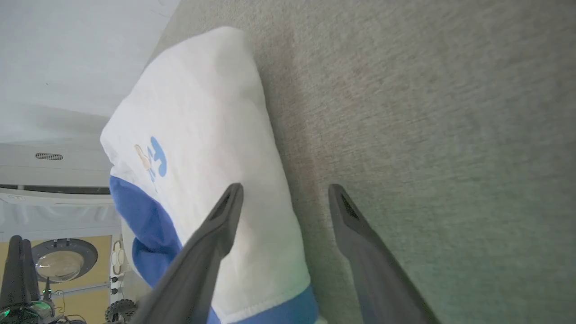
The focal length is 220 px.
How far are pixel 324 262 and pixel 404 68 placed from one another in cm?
10.7

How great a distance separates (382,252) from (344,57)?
9.6 cm

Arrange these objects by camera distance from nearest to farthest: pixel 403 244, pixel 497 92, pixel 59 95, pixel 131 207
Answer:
pixel 497 92 → pixel 403 244 → pixel 131 207 → pixel 59 95

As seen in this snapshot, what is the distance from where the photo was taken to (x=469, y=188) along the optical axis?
80 mm

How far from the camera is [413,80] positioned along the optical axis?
0.307ft

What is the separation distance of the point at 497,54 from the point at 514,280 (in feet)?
0.260

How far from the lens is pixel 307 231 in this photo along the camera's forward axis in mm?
132

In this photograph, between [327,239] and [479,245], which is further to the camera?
[327,239]

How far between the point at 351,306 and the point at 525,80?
12.2cm

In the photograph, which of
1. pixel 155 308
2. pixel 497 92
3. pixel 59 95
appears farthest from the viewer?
pixel 59 95

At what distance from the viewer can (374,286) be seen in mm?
64

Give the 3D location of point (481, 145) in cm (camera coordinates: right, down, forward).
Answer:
(7.0, -0.6, 7.8)

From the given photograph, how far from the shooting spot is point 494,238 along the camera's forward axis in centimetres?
7.6

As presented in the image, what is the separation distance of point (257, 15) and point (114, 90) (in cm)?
91.0

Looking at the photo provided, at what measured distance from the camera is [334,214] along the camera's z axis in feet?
0.313

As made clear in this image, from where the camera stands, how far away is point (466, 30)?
0.081 meters

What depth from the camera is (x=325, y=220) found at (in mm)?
124

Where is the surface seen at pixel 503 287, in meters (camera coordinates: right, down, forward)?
(0.077, 0.045, 0.074)

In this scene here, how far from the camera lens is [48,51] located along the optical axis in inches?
23.28

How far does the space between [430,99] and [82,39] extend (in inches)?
33.22

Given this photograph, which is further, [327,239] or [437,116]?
[327,239]

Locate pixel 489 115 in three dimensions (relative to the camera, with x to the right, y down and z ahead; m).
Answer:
(0.072, -0.016, 0.076)

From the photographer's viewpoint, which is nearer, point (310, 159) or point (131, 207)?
point (310, 159)
